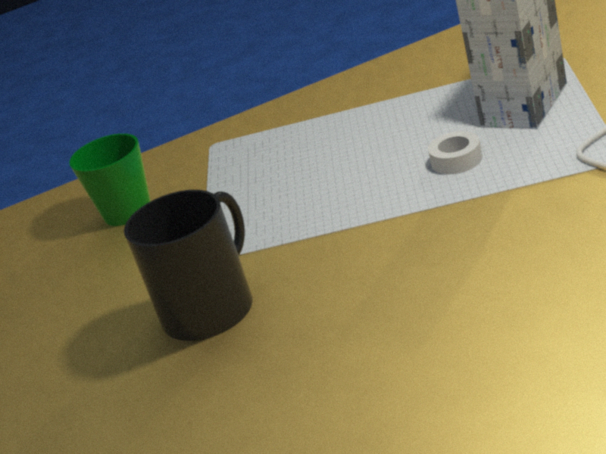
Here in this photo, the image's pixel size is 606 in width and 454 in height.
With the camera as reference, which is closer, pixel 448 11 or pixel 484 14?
pixel 484 14

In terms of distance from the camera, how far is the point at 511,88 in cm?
114.0

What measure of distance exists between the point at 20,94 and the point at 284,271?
2.618 m

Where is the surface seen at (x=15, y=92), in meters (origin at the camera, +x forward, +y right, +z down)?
(3.516, -0.893, -0.418)

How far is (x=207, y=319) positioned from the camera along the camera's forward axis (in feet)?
3.243

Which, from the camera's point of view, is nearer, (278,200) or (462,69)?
(278,200)

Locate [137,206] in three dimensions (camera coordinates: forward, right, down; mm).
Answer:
(1204, -176, -21)

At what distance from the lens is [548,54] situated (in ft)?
3.818

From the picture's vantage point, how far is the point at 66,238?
121.8cm

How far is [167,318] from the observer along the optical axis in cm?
99.7

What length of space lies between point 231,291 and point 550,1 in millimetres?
458

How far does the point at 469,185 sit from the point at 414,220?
70 millimetres

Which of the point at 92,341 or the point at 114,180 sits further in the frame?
the point at 114,180

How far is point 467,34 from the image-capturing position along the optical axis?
3.701 feet

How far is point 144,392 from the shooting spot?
95.7 cm

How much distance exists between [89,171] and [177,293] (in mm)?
249

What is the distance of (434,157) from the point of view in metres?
1.123
